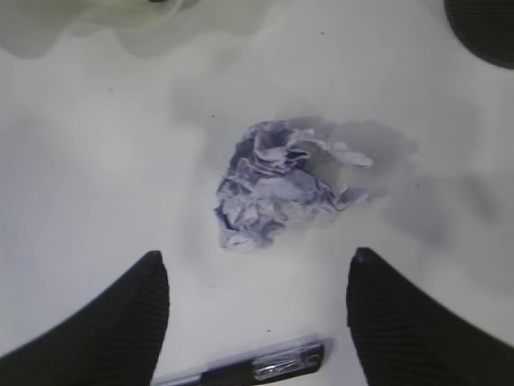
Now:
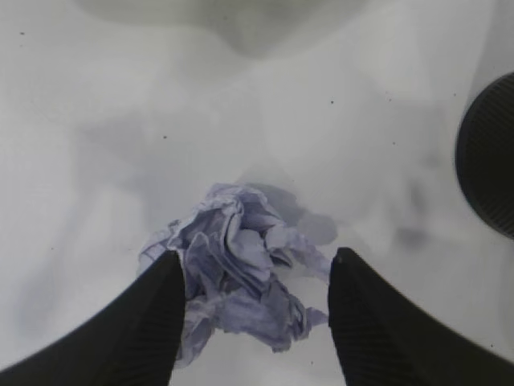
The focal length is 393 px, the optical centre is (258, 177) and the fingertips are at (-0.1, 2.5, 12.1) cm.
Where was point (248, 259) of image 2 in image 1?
[272, 158]
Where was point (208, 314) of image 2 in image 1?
[252, 200]
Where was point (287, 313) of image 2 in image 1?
[314, 185]
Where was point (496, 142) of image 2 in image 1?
out of view
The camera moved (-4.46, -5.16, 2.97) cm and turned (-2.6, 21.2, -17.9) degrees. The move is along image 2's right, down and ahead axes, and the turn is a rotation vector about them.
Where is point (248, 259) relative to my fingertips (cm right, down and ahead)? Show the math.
Match in image 1: (272, 158)
Lens distortion: small
Corrected for the turn = (272, 158) rotated by (2.6, -21.2, 17.9) degrees = (132, 121)
Disparity in y = 121 − 259 = -138 px
Pixels from centre = 121 − 177 = -56 px
Depth = (focal length × move down − pixels from centre × move ahead) ÷ disparity = (393 × (-5.16) − (-56) × 2.97) ÷ (-138) = (-2027.88 − (-166.32)) ÷ (-138) = -1861.56 ÷ (-138) = 13.5 cm
Right of the camera = (x − centre x) × depth ÷ focal length = (248 − 258) × 13.5 ÷ 393 = -0.3 cm
Down from the camera = (y − centre y) × depth ÷ focal length = (259 − 177) × 13.5 ÷ 393 = 2.8 cm
From the fingertips = (right, down, depth) − fingertips = (-0.3, 2.8, 13.5) − (-0.1, 2.5, 12.1) = (-0.2, 0.3, 1.4) cm
Would the fingertips close on that exact spot? maybe
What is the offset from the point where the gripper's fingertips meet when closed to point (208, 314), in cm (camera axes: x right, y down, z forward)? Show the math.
Match in image 1: (252, 200)
Lens distortion: small
Corrected for the turn = (252, 200) rotated by (2.6, -21.2, 17.9) degrees = (97, 156)
Disparity in y = 156 − 314 = -158 px
Pixels from centre = 156 − 177 = -21 px
Depth = (focal length × move down − pixels from centre × move ahead) ÷ disparity = (393 × (-5.16) − (-21) × 2.97) ÷ (-158) = (-2027.88 − (-62.37)) ÷ (-158) = -1965.51 ÷ (-158) = 12.4 cm
Right of the camera = (x − centre x) × depth ÷ focal length = (208 − 258) × 12.4 ÷ 393 = -1.6 cm
Down from the camera = (y − centre y) × depth ÷ focal length = (314 − 177) × 12.4 ÷ 393 = 4.3 cm
From the fingertips = (right, down, depth) − fingertips = (-1.6, 4.3, 12.4) − (-0.1, 2.5, 12.1) = (-1.5, 1.8, 0.3) cm
Would the fingertips close on that exact spot? maybe
